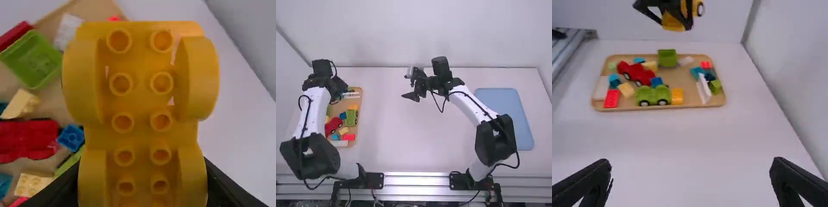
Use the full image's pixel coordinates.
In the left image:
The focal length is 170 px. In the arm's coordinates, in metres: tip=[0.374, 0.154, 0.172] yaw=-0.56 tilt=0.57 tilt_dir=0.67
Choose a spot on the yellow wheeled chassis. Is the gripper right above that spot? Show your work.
Yellow wheeled chassis: pixel (140, 99)
Going straight down, the gripper lands at: (142, 166)
Offset right in the image ≈ -0.006 m
Offset up in the image ≈ 0.035 m
Image right, in the arm's axes = (cos(yaw), sin(yaw)) = (cos(-0.56), sin(-0.56)) = (0.847, -0.531)
Image up, in the arm's axes = (-sin(yaw), cos(yaw)) = (0.531, 0.847)
Move = offset right × image right + offset up × image up = -0.006 × (0.847, -0.531) + 0.035 × (0.531, 0.847) = (0.014, 0.033) m
New position = tip + move = (0.374, 0.154) + (0.014, 0.033) = (0.388, 0.187) m
Distance to move = √(0.014² + 0.033²) = 0.036 m
Lined up (within 0.02 m)? 0.036 ≥ 0.02, so no
